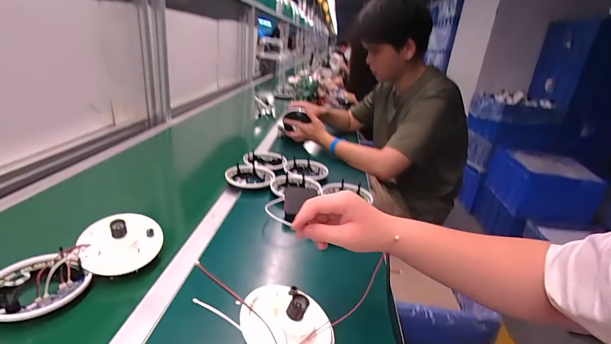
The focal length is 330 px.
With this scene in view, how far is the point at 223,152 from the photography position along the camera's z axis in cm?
154.0

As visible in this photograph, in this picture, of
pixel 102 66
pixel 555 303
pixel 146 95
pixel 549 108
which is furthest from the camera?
pixel 549 108

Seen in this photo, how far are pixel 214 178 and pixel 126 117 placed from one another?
1.474 ft

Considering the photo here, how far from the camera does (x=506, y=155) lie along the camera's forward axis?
1.997 meters

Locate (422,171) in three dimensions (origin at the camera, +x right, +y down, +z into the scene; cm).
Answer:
(39.7, -0.2, 111.8)

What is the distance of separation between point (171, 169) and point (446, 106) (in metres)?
1.120

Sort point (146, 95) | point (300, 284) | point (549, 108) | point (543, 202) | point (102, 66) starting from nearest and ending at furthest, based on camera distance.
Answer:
1. point (300, 284)
2. point (102, 66)
3. point (146, 95)
4. point (543, 202)
5. point (549, 108)

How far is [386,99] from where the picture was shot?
1.279 m

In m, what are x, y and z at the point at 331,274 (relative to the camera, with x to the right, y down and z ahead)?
(0.046, 0.183, 0.586)

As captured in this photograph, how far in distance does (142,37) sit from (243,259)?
41.73 inches

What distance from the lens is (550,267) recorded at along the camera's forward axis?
0.403 metres

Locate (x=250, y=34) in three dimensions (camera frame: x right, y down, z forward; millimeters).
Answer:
(-454, -1132, 2718)

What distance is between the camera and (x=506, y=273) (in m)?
0.423

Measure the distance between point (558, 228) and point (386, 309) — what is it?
169.1 centimetres

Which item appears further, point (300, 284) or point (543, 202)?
point (543, 202)

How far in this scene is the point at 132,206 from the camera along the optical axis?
143.0 cm

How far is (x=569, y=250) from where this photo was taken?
0.396 metres

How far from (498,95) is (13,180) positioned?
2622 mm

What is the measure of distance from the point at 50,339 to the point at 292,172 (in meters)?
0.648

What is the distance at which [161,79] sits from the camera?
1.355 metres

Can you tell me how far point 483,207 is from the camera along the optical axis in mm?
2125

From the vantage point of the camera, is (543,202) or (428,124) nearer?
(428,124)

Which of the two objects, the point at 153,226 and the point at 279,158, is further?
the point at 279,158
